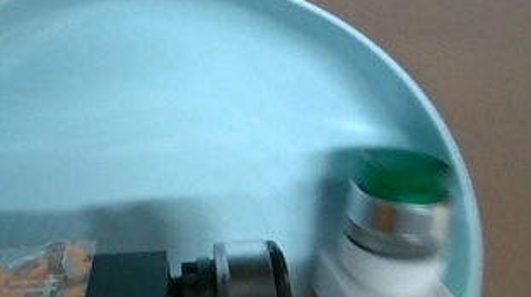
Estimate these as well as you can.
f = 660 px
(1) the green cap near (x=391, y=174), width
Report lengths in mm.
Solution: 23
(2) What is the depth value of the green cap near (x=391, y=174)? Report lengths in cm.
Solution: 17.3
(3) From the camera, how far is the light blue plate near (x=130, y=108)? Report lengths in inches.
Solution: 7.2
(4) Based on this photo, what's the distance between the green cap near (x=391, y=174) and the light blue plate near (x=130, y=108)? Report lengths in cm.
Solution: 7.2
